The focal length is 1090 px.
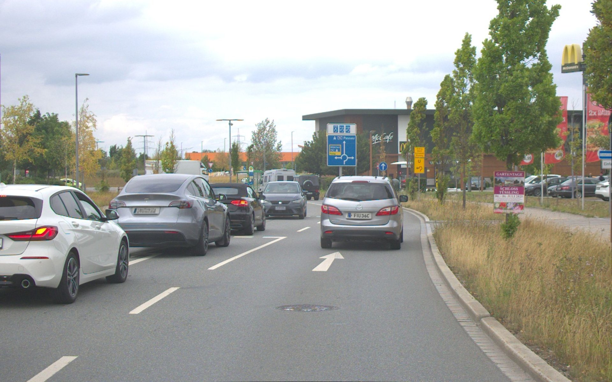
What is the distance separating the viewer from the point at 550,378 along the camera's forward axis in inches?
317

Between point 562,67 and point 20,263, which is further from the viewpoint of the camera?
point 562,67

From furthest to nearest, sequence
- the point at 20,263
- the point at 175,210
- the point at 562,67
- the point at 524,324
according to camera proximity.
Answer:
the point at 562,67
the point at 175,210
the point at 20,263
the point at 524,324

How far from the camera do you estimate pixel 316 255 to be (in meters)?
21.7

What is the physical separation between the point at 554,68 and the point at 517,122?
169 cm

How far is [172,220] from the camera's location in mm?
20567

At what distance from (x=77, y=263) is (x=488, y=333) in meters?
5.01

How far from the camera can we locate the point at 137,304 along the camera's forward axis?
43.7 ft

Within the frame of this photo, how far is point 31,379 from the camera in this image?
826cm

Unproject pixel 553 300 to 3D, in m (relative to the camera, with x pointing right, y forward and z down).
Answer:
(2.71, 11.86, 1.22)

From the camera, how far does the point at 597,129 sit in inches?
2247

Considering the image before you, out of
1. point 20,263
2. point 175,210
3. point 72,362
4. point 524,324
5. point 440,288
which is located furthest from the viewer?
point 175,210

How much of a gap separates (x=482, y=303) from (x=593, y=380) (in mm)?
4672

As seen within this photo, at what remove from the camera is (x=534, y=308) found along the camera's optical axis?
11.5 meters

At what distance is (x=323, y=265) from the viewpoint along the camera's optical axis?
1935 centimetres

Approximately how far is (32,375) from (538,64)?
15569mm

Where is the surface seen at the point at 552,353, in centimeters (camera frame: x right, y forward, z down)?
(210, 923, 140)

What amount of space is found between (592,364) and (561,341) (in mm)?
1112

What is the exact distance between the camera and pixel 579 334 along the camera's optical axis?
9.40 m

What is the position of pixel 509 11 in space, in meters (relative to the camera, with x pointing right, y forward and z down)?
(4.20, 22.27, -3.56)

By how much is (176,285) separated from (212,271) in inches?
95.8

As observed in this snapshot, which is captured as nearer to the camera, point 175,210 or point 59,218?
point 59,218

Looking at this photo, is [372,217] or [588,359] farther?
[372,217]
